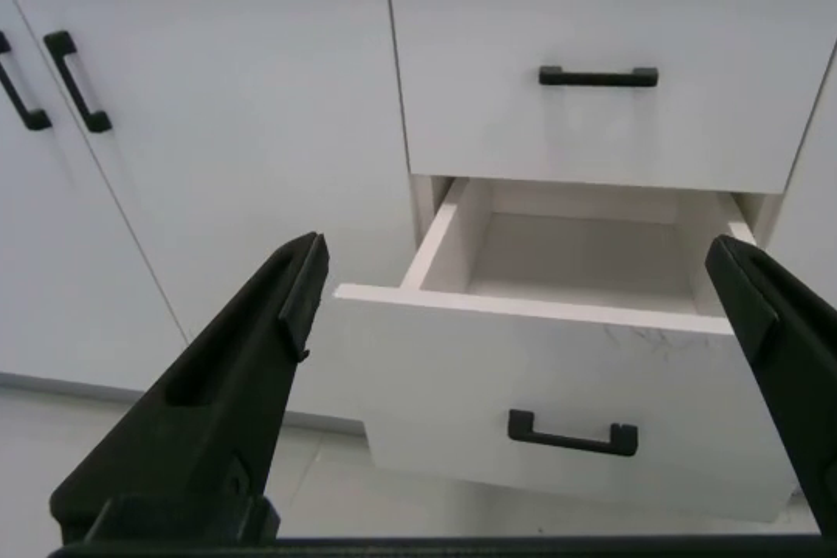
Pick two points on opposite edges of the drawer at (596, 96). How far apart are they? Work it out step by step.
Actual size ≈ 37.1 cm
Opposite edges: (403, 96), (816, 96)
Size in pixels = 816 − 403 = 413 px
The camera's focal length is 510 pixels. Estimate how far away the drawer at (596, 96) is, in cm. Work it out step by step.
Distance = focal length × actual size ÷ size in pixels = 510 × 37.1 ÷ 413 = 45.8 cm
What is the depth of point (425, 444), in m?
0.462
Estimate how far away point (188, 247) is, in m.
0.648
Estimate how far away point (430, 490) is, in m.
0.810
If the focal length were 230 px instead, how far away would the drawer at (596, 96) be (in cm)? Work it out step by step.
Distance = focal length × actual size ÷ size in pixels = 230 × 37.1 ÷ 413 = 20.7 cm
